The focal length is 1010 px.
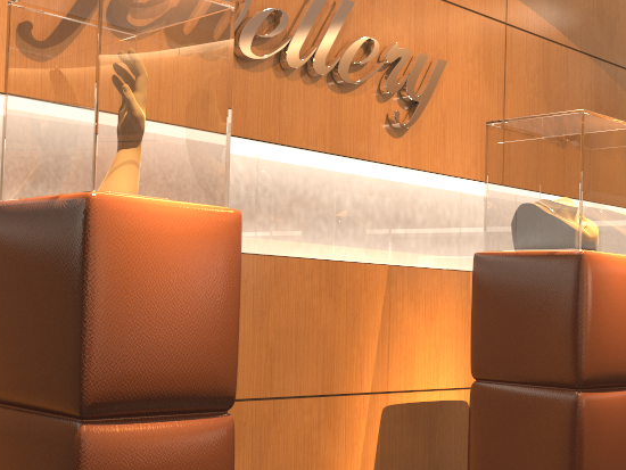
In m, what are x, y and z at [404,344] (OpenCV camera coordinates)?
(0.37, 0.45, 4.19)

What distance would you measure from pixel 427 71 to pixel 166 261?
2.38m

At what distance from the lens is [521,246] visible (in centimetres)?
383

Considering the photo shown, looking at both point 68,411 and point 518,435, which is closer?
point 68,411

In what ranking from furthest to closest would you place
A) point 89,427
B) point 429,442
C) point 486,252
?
point 429,442
point 486,252
point 89,427

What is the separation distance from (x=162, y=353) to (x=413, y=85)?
2.29 metres

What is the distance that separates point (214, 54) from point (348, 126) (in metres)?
1.59

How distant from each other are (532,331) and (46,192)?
6.79ft

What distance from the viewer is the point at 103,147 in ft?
7.12

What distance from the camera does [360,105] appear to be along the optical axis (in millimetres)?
4019

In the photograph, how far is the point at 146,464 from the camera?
2.18 m

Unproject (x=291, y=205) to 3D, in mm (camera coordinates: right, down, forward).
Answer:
(-79, -108, 3727)

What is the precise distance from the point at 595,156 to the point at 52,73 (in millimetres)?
2183

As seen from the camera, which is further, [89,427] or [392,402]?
[392,402]

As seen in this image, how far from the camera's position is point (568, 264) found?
3662 mm

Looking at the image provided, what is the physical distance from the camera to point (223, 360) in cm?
236

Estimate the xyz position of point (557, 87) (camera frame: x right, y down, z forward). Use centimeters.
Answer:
(118, -72, 511)

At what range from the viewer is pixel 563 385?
3651 mm

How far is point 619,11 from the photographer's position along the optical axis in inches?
220

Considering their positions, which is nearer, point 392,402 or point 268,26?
point 268,26

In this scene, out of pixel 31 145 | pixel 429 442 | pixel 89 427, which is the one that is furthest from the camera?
pixel 429 442

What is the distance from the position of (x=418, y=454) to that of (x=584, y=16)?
2.47 m

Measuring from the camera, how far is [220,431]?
2.35m
